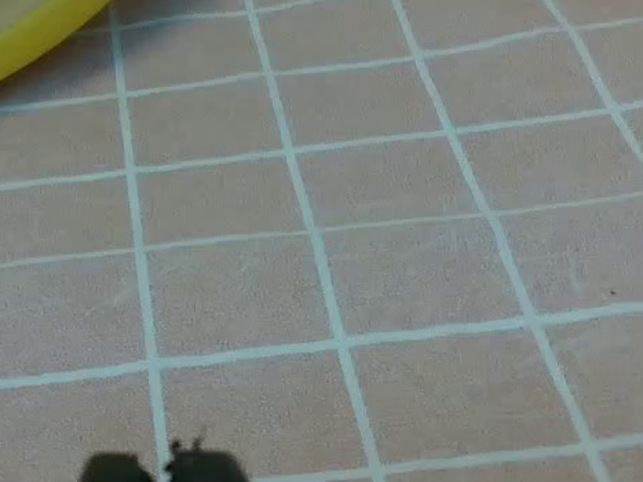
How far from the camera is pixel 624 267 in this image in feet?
1.104

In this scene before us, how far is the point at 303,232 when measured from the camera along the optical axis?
34.5 centimetres

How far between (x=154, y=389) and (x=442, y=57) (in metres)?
0.161

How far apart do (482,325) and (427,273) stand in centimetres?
2.2

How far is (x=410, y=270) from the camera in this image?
0.335 meters

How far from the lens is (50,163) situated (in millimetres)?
367

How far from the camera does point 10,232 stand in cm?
34.4

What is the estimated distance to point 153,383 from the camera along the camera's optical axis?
30.4 centimetres

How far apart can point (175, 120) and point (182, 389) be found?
0.359ft

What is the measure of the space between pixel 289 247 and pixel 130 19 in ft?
0.421

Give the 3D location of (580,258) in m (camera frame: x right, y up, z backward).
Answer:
(0.066, -0.004, -0.339)

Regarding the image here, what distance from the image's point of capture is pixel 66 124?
38.1 centimetres

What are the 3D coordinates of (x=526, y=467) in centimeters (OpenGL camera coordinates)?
(4.5, -5.1, -29.0)

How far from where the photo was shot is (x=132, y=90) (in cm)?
39.4

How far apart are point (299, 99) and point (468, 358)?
114 mm

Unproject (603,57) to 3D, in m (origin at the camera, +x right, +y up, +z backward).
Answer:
(0.086, 0.057, -0.405)

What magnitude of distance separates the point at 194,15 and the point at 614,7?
0.137 metres

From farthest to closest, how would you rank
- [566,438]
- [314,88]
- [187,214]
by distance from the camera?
[314,88] > [187,214] > [566,438]

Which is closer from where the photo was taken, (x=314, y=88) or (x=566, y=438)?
(x=566, y=438)

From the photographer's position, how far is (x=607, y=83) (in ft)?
1.294

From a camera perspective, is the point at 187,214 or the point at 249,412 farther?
the point at 187,214

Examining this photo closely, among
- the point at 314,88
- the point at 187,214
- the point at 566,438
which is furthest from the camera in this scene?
the point at 314,88
